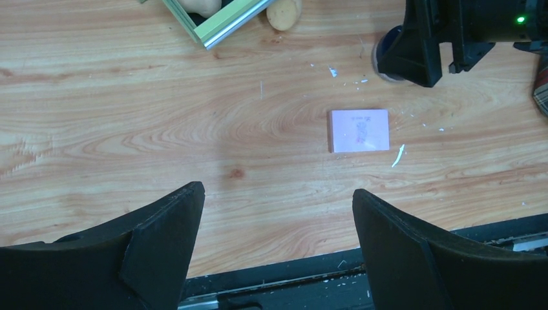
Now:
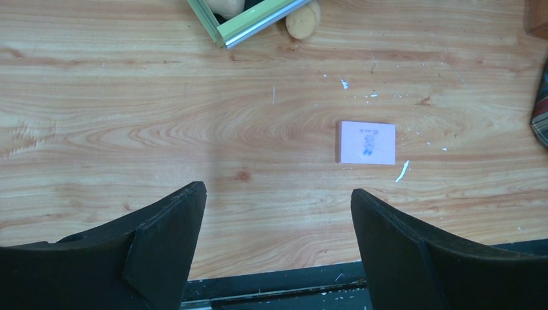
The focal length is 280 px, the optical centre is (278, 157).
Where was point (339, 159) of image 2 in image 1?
[332, 149]
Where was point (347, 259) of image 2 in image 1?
[347, 247]
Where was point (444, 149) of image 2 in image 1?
[441, 129]
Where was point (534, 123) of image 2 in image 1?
[536, 95]
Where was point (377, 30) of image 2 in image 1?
[363, 12]
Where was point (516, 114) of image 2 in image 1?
[516, 87]
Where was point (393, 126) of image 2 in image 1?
[385, 111]
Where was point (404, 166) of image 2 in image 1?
[399, 150]
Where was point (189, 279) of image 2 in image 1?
[193, 276]
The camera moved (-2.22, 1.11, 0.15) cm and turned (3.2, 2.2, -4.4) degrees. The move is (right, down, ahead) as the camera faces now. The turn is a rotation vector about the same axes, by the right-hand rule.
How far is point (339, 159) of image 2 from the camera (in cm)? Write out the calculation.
Match in image 1: (332, 149)
Lens distortion: small
Without the rotation = (332, 149) rotated by (-3.2, -2.2, 4.4) degrees = (321, 168)
Disparity in x = 321 − 339 = -18 px
Pixels from centre = 321 − 278 = 43 px
Depth = (focal length × move right − pixels from centre × move ahead) ÷ disparity = (280 × (-2.22) − 43 × 0.15) ÷ (-18) = (-621.6 − 6.45) ÷ (-18) = -628.05 ÷ (-18) = 34.9 cm
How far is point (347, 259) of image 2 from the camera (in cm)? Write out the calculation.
Match in image 1: (347, 247)
Lens distortion: small
Without the rotation = (347, 247) rotated by (-3.2, -2.2, 4.4) degrees = (329, 268)
Disparity in x = 329 − 347 = -18 px
Pixels from centre = 329 − 278 = 51 px
Depth = (focal length × move right − pixels from centre × move ahead) ÷ disparity = (280 × (-2.22) − 51 × 0.15) ÷ (-18) = (-621.6 − 7.65) ÷ (-18) = -629.25 ÷ (-18) = 35.0 cm
